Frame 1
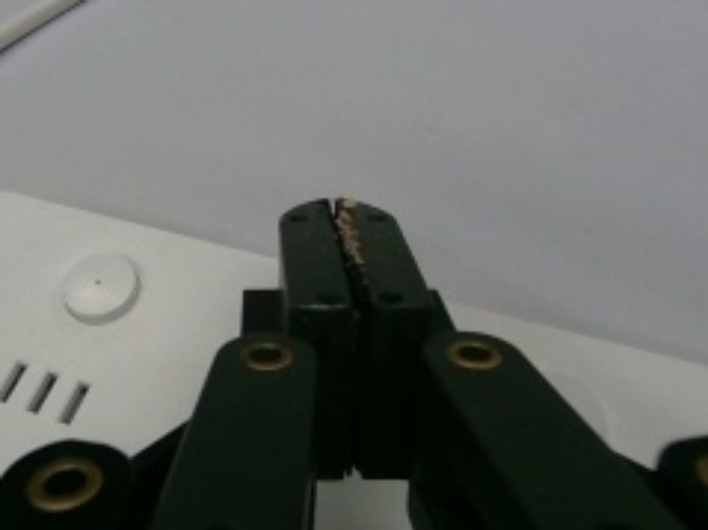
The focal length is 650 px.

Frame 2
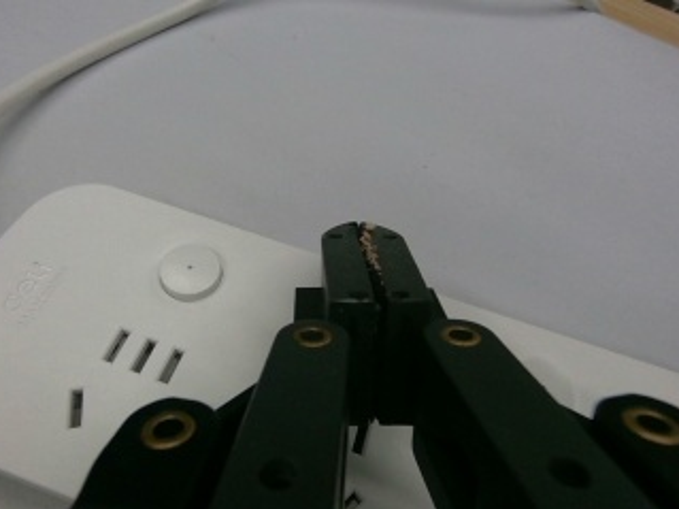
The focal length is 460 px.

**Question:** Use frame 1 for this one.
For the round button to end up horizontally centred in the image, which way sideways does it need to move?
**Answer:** Right

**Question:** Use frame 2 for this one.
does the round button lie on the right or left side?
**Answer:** Left

